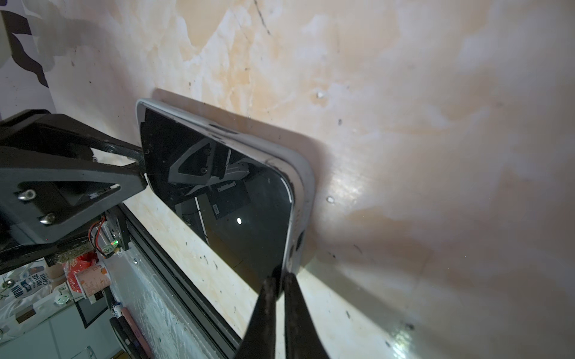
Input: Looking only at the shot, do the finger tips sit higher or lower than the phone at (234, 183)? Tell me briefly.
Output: In the shot, the finger tips appear lower than the phone at (234, 183).
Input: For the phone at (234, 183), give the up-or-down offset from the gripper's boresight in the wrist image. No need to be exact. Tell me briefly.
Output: 0.04 m up.
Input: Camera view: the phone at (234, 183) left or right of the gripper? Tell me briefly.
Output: left
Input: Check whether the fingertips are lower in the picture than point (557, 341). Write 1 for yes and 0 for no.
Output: 0.
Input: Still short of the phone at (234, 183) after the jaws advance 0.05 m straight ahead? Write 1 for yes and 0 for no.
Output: 0
